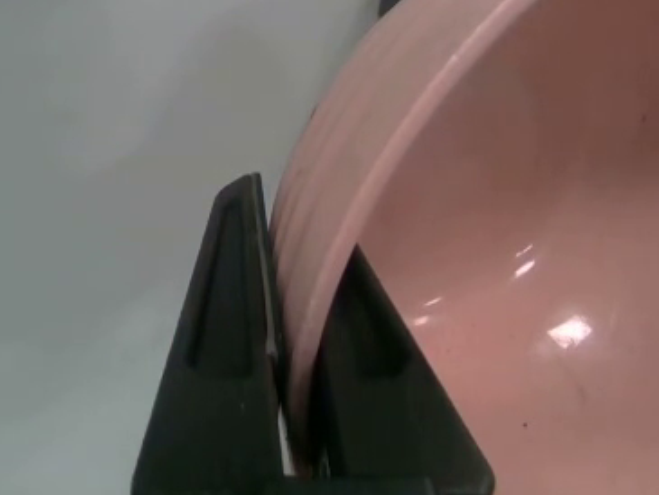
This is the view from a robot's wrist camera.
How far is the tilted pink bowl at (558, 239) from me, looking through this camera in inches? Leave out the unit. 6.6
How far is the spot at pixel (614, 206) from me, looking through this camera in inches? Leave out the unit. 6.5
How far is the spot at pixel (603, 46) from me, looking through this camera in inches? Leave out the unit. 5.5
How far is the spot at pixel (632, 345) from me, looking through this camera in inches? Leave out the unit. 6.6
